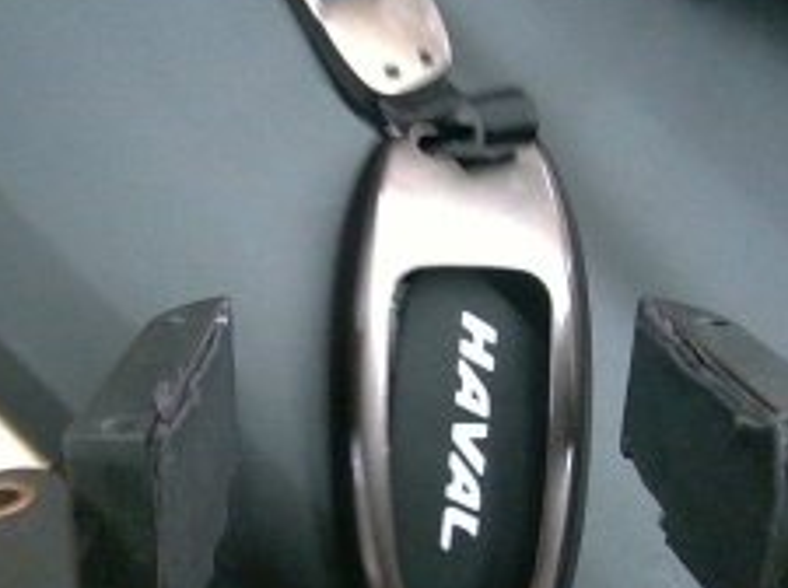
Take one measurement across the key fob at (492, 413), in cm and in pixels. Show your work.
Real span: about 3.2 cm
Opposite edges: (348, 413), (586, 413)
Span in pixels = 586 - 348 = 238 px
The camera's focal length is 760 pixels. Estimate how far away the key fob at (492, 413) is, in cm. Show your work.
Distance from the camera = focal length * real span / span in pixels = 760 * 3.2 / 238 = 10.2 cm
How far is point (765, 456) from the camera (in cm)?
6.8
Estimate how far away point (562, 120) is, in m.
0.142
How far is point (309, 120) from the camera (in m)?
0.139
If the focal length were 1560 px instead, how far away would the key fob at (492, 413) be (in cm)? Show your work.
Distance from the camera = focal length * real span / span in pixels = 1560 * 3.2 / 238 = 21.0 cm
